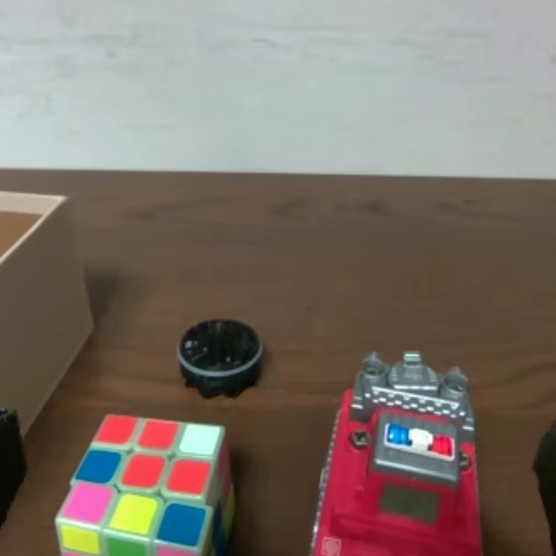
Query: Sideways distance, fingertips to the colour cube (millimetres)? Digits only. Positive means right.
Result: -48
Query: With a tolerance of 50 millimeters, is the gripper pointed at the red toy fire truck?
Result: no
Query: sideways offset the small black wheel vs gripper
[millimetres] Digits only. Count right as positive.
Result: -34
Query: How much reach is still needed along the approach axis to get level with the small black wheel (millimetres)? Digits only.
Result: 211
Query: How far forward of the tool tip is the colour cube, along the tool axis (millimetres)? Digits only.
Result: 82
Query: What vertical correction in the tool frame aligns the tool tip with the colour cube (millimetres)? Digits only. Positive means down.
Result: 99
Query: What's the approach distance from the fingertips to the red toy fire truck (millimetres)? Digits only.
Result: 77
